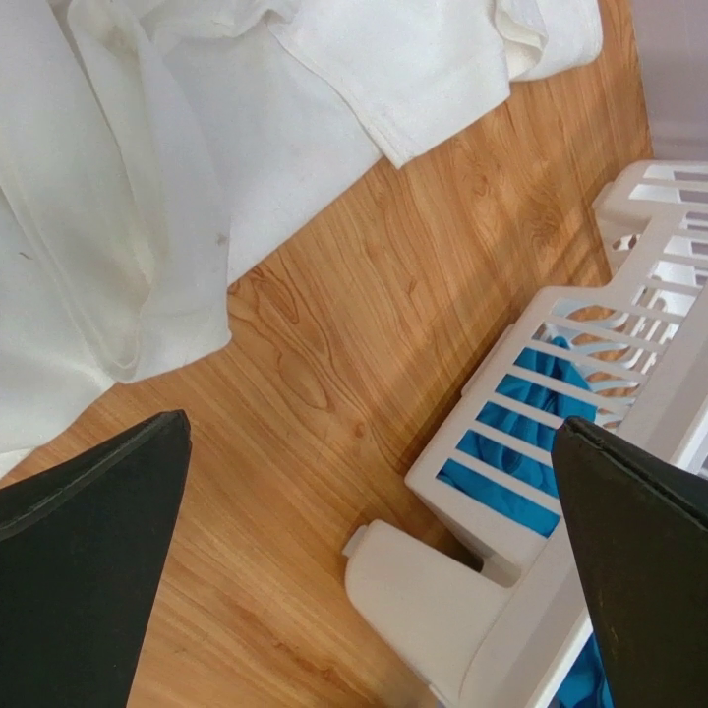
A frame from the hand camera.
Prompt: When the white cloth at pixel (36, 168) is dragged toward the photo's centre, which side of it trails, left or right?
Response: Left.

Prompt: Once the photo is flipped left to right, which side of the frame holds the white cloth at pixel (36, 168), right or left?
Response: Right.

